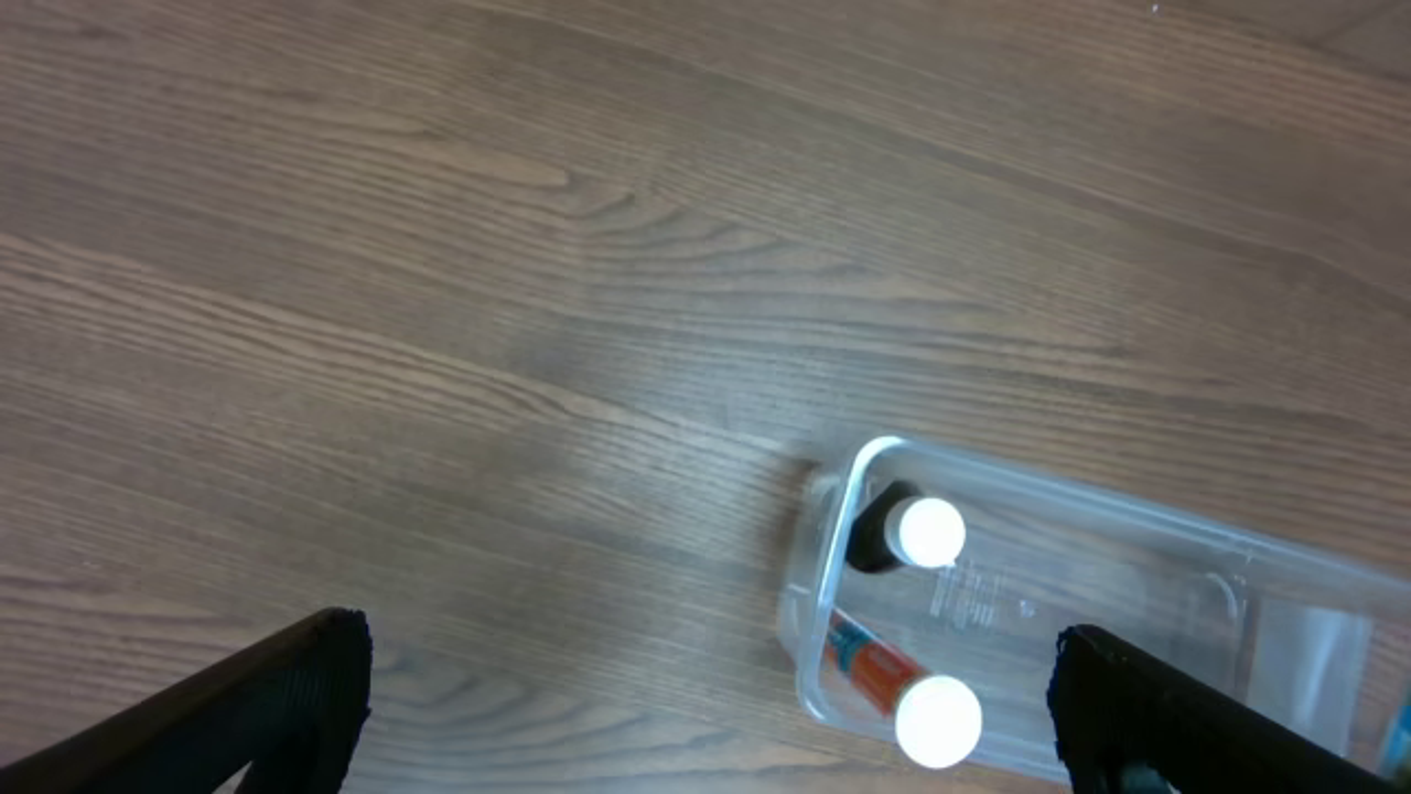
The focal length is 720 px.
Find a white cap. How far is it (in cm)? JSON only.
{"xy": [938, 706], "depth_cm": 26.9}
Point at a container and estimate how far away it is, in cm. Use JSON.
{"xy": [1282, 620], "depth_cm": 45.4}
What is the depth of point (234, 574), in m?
0.370
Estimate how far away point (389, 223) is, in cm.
40.0
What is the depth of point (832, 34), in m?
0.451
